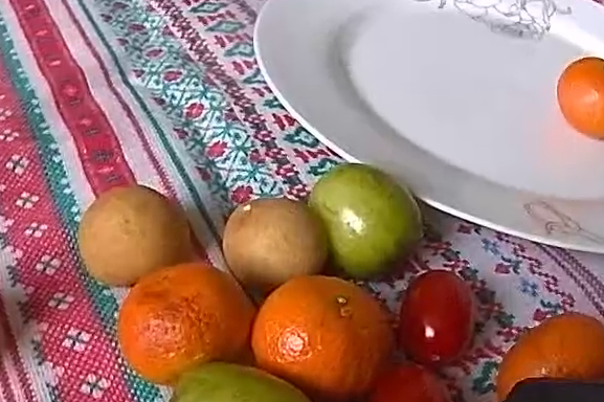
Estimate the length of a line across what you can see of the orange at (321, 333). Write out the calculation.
Physical span ≈ 3.1 cm
Endpoints: (265, 300), (381, 369)
Apparent span = √((381 − 265)² + (369 − 300)²) = 135 px
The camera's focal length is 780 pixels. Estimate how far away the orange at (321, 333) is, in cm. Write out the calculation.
Distance from the camera = focal length × physical span / apparent span = 780 × 3.1 / 135 = 17.9 cm
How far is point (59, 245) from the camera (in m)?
0.22
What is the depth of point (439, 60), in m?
0.30
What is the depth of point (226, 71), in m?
0.29
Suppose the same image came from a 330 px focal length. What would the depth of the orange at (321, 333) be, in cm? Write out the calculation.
Distance from the camera = focal length × physical span / apparent span = 330 × 3.1 / 135 = 7.6 cm
